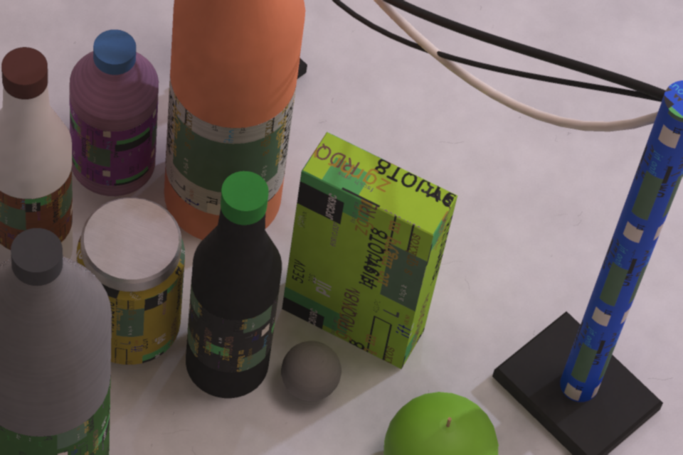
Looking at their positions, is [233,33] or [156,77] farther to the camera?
[156,77]

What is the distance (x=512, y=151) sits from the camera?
183.2 cm

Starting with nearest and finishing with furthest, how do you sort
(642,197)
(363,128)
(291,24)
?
(642,197) → (291,24) → (363,128)

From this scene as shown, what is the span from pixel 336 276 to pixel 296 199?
141 mm

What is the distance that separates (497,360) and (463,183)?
153 mm

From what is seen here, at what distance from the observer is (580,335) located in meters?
1.65

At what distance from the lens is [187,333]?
167.8 cm

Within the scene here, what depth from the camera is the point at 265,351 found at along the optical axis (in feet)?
5.47

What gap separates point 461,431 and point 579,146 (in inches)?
12.34

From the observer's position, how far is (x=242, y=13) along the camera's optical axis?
5.086 ft

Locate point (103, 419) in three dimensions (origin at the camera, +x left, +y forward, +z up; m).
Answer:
(0.153, 1.541, -0.124)

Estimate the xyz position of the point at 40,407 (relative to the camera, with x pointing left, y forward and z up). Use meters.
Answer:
(0.185, 1.467, -0.111)

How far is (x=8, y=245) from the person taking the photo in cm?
169.7

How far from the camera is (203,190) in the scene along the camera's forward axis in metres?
1.71

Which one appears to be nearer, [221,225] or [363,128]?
[221,225]

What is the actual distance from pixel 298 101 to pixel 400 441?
0.33 m

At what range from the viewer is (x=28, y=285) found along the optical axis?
1397 mm
